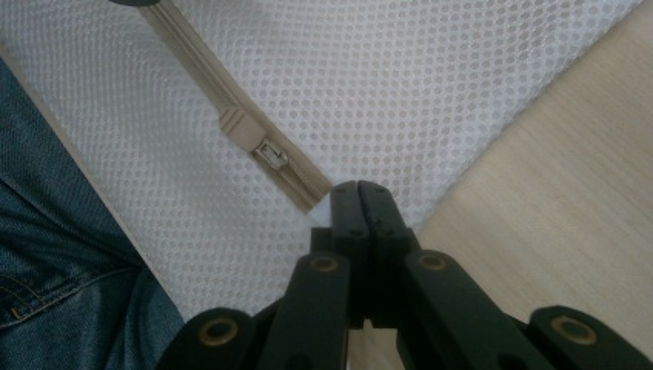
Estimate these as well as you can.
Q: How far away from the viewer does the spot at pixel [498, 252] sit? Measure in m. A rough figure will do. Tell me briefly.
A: Depth: 0.12m.
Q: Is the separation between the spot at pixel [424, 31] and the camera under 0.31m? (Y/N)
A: Y
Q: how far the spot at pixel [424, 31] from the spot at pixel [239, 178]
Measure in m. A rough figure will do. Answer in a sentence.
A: It's about 0.09m.
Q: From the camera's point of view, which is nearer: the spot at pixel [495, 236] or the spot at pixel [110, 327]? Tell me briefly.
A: The spot at pixel [495, 236], it seems.
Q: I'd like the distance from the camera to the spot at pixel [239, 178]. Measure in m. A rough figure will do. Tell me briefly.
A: Roughly 0.13m.
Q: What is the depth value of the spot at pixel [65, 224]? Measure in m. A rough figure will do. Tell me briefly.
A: Around 0.23m.
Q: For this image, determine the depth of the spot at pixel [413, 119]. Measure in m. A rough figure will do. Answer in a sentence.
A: It's roughly 0.12m from the lens.
